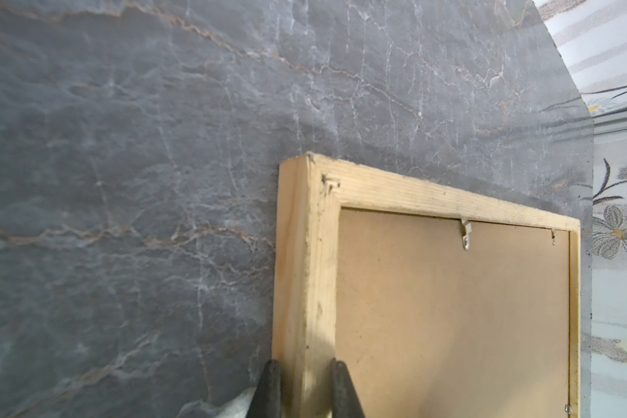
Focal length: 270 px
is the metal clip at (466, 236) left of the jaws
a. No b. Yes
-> a
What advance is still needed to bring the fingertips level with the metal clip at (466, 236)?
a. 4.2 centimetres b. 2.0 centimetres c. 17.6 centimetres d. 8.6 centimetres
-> d
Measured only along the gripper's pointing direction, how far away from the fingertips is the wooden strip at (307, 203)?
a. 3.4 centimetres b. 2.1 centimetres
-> b
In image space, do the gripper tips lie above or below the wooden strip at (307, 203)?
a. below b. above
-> a
